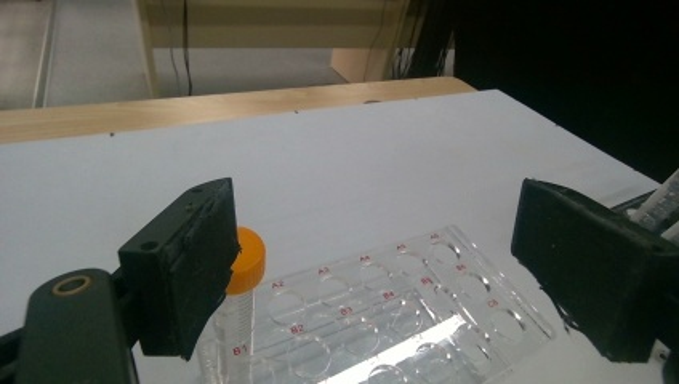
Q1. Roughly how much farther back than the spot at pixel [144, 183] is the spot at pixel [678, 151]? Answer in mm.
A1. Just about 566 millimetres.

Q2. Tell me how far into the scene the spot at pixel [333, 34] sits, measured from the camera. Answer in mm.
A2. It's about 1640 millimetres away.

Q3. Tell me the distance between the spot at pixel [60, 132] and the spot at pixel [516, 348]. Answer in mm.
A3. Close to 442 millimetres.

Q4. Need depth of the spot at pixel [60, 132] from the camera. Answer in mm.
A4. Roughly 357 millimetres from the viewpoint.

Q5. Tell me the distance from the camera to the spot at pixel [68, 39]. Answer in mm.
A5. Depth: 2104 millimetres.

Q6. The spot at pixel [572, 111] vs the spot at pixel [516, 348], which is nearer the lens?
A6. The spot at pixel [516, 348] sits closer.

